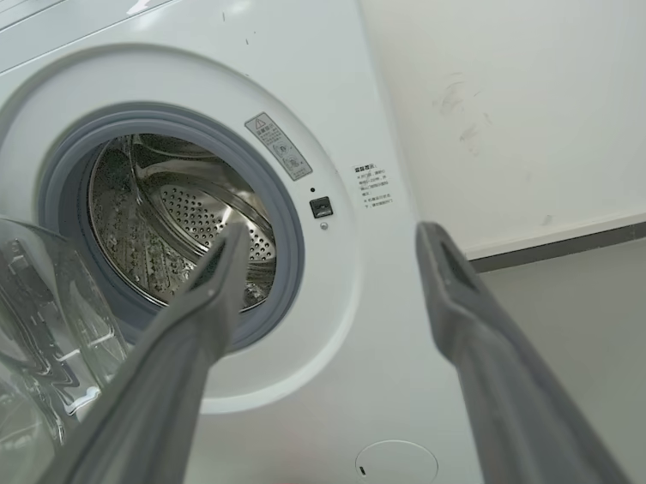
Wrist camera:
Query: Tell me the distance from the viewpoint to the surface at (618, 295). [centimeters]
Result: 90.0 cm
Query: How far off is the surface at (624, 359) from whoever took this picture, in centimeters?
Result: 75.7 cm
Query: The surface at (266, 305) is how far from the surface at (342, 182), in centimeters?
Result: 20.0 cm
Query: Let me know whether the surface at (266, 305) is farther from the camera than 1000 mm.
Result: No
